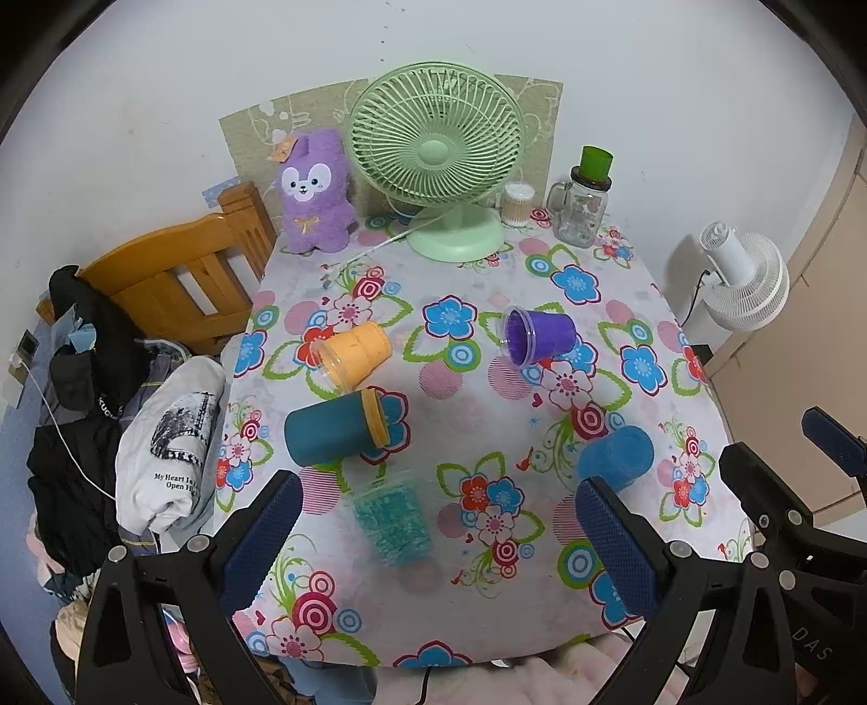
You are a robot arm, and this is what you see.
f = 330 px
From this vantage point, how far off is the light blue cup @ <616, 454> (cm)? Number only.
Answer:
27.7
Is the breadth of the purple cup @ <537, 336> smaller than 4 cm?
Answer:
No.
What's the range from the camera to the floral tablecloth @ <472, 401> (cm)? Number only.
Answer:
39.8
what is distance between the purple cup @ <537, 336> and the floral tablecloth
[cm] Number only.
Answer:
10.9
